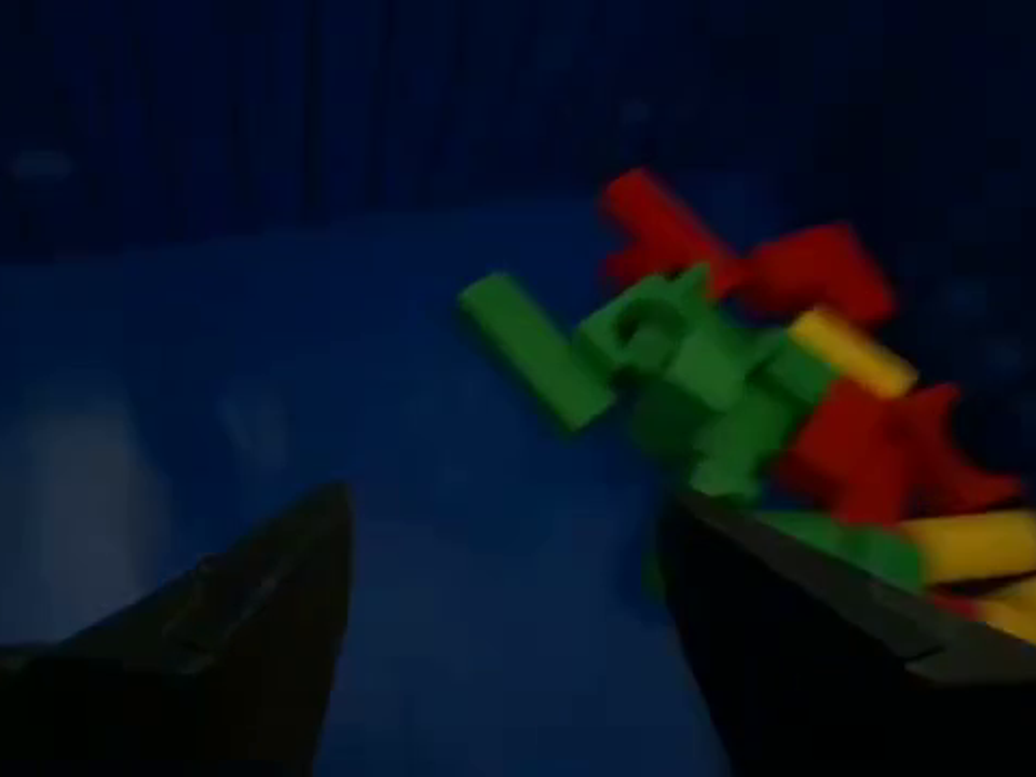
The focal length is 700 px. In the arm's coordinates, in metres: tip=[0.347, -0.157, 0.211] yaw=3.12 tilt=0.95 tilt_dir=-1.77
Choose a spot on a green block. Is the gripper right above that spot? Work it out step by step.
Green block: pixel (499, 305)
Going straight down, the gripper lands at: (350, 700)
Gap right in the picture: about 0.055 m
Gap up in the picture: about 0.178 m
Picture right, in the arm's axes = (cos(yaw), sin(yaw)) = (cos(3.12), sin(3.12)) = (-1.000, 0.022)
Picture up, in the arm's axes = (-sin(yaw), cos(yaw)) = (-0.022, -1.000)
Move = gap right * picture right + gap up * picture up = 0.055 * (-1.000, 0.022) + 0.178 * (-0.022, -1.000) = (-0.059, -0.177) m
Goal = tip + move = (0.347, -0.157) + (-0.059, -0.177) = (0.288, -0.334) m
Length of the move = sqrt((-0.059)^2 + (-0.177)^2) = 0.187 m
Lined up (within 0.02 m)? 0.187 >= 0.02, so no
